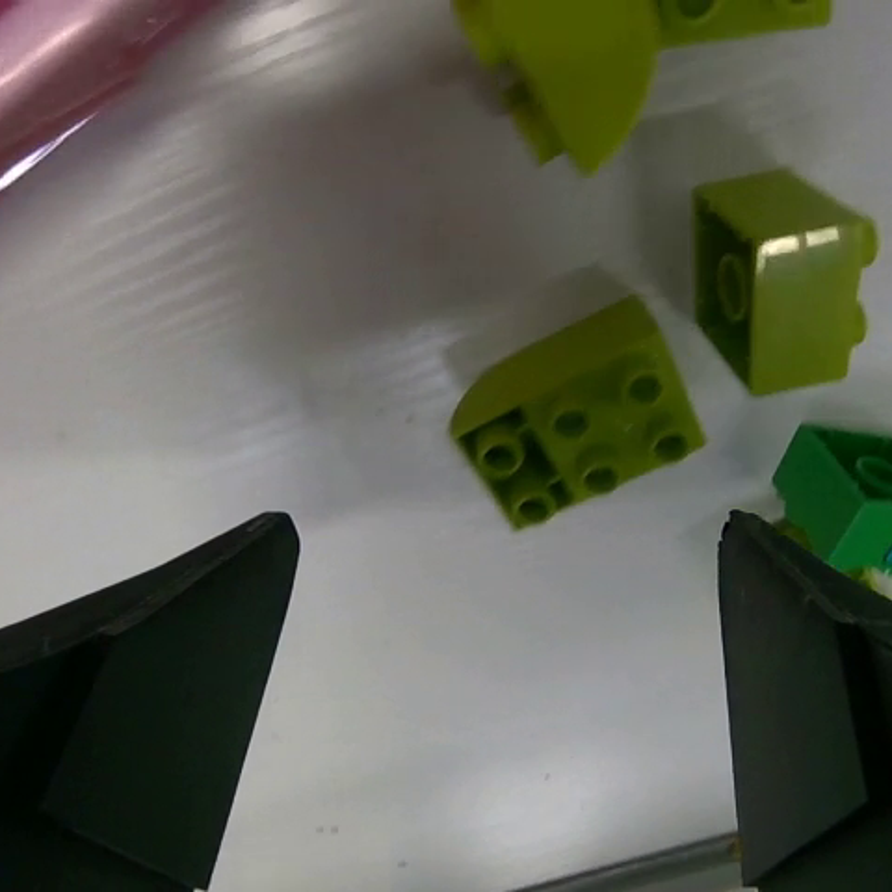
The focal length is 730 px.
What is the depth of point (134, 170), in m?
0.129
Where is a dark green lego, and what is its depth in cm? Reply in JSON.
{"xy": [863, 493], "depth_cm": 16.9}
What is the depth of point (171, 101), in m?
0.124
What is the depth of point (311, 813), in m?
0.257
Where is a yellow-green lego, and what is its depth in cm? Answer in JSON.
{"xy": [586, 409], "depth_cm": 14.5}
